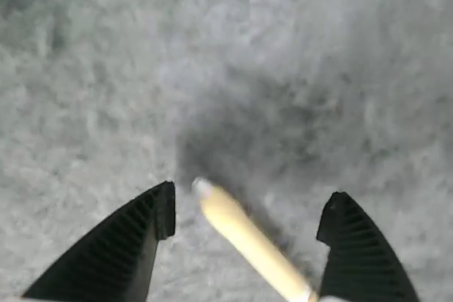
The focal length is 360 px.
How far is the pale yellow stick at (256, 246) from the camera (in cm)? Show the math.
Physical span ≈ 1.2 cm
Edges: (245, 258), (267, 236)
Span in the image = sqrt((267 - 245)^2 + (258 - 236)^2) = 31 px
Distance from the camera = focal length * physical span / span in the image = 360 * 1.2 / 31 = 13.9 cm
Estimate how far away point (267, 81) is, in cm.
10.5
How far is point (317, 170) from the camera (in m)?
0.121
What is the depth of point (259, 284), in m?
0.157
